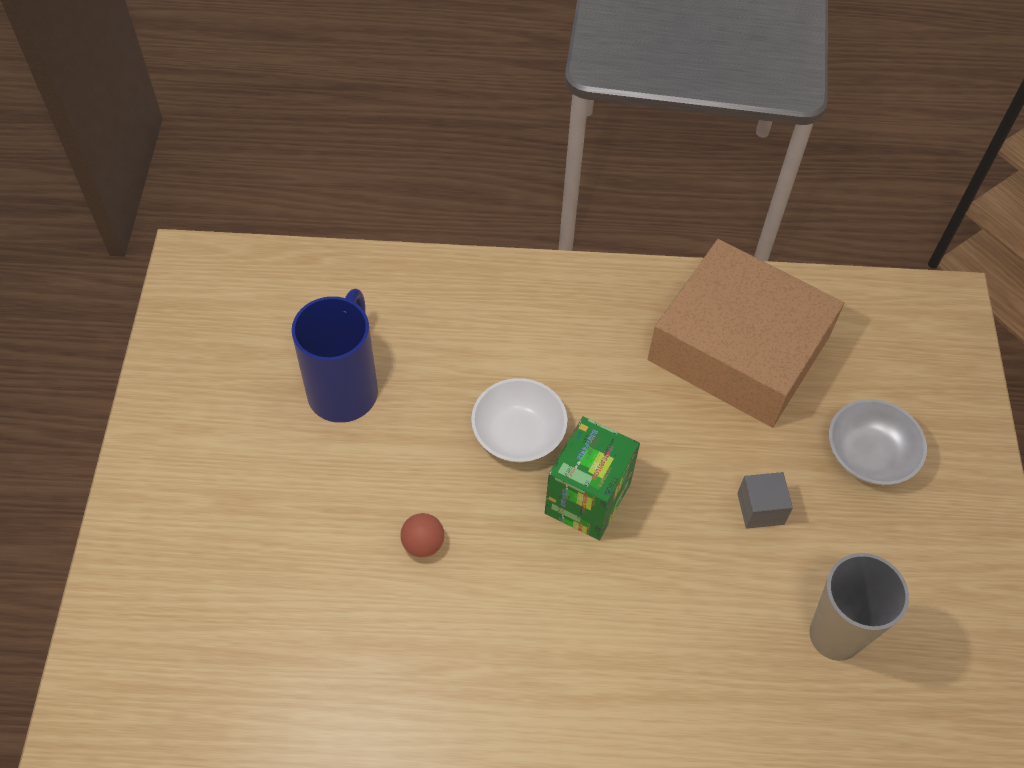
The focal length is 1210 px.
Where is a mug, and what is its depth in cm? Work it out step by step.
Position in the image: (341, 376)
Opposite edges: (324, 297), (347, 421)
Size in the image = sqrt((347 - 324)^2 + (421 - 297)^2) = 126 px
Actual size ≈ 12.6 cm
Depth = focal length * actual size / size in the image = 1210 * 12.6 / 126 = 121.0 cm
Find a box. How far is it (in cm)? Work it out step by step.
Position in the image: (744, 331)
Opposite edges: (678, 294), (810, 366)
Size in the image = sqrt((810 - 678)^2 + (366 - 294)^2) = 150 px
Actual size ≈ 14.5 cm
Depth = focal length * actual size / size in the image = 1210 * 14.5 / 150 = 117.0 cm
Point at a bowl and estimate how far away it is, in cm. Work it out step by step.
Position in the image: (519, 420)
Opposite edges: (472, 420), (566, 420)
Size in the image = 566 - 472 = 94 px
Actual size ≈ 9.0 cm
Depth = focal length * actual size / size in the image = 1210 * 9.0 / 94 = 115.9 cm
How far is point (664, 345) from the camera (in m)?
1.180
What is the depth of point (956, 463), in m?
1.164
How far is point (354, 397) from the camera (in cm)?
114.1
